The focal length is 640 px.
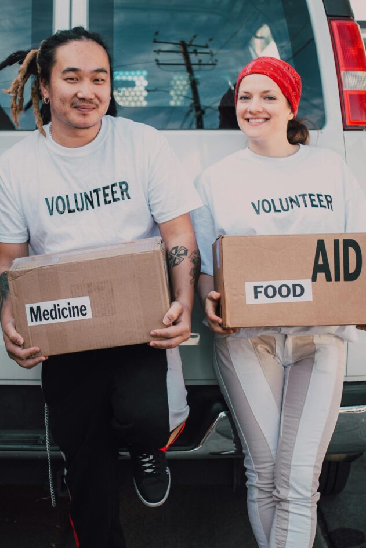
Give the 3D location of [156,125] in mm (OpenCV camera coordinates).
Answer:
(-98, -548, 2347)

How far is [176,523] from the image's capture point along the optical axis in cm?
284

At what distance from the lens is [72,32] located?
2.15 meters

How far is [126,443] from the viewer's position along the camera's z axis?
2.19 meters

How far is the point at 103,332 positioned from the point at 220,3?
1.33m

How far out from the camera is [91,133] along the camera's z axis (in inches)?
87.4

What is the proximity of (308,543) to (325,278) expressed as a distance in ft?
2.77

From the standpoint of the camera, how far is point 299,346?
2.15 m

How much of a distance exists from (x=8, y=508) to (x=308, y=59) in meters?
2.37

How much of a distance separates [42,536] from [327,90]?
2.17 metres

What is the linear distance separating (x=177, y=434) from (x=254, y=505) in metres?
0.35

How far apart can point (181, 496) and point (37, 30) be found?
219 cm

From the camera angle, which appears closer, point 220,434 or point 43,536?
point 220,434

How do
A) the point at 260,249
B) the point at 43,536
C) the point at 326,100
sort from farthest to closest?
the point at 43,536 > the point at 326,100 > the point at 260,249

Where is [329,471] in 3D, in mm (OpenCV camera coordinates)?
(658, 892, 2867)

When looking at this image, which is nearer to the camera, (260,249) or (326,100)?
(260,249)

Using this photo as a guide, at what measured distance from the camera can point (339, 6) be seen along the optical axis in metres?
2.34

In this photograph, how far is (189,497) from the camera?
3085 mm

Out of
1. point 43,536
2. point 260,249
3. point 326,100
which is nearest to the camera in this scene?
point 260,249

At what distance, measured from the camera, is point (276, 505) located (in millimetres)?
2098

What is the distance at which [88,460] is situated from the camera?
2084 mm

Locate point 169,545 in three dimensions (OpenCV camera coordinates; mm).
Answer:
(-56, 1140, 2666)

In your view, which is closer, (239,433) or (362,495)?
(239,433)
